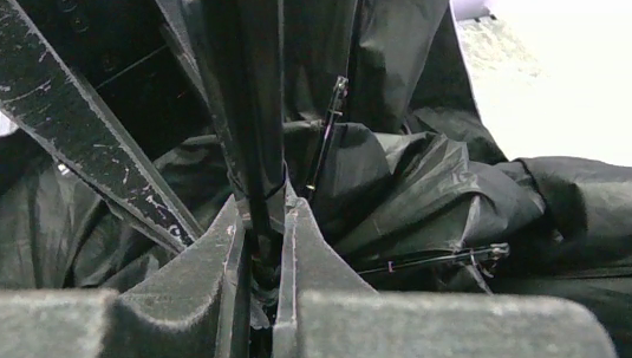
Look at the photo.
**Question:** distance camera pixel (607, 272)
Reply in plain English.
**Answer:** From where the picture was taken, pixel (607, 272) is about 28.3 centimeters away.

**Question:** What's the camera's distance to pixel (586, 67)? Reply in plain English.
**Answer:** The range from the camera to pixel (586, 67) is 70.9 centimeters.

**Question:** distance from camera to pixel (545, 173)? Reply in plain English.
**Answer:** The estimated depth of pixel (545, 173) from the camera is 30.8 centimeters.

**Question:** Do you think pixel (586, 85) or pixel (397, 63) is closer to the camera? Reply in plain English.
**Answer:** Depth-wise, of pixel (586, 85) and pixel (397, 63), the nearer is pixel (397, 63).

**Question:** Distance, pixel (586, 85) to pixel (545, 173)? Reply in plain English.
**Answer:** The direct distance between pixel (586, 85) and pixel (545, 173) works out to 48.8 centimeters.

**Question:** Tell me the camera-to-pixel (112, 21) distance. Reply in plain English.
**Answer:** Pixel (112, 21) has a depth from the camera of 14.3 centimeters.

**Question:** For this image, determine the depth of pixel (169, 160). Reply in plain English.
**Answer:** The distance from the camera to pixel (169, 160) is 26.5 centimeters.

